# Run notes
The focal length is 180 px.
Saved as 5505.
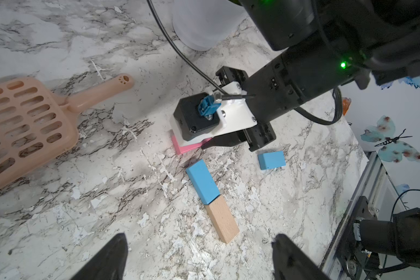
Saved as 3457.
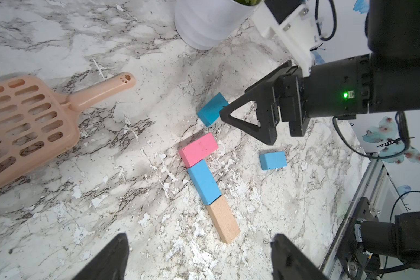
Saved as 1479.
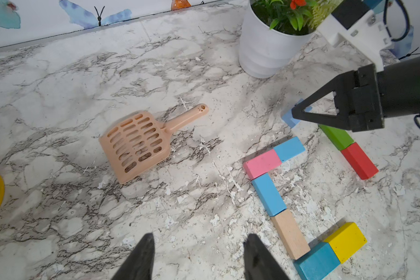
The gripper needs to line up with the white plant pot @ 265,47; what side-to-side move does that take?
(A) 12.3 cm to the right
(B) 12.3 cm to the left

A

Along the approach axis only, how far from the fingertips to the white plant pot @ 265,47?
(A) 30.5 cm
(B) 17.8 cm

A

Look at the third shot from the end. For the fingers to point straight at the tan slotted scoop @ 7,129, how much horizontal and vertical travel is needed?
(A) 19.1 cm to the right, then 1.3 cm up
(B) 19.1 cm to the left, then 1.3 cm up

B

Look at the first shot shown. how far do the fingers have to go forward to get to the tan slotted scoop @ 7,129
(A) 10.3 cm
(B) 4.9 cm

A

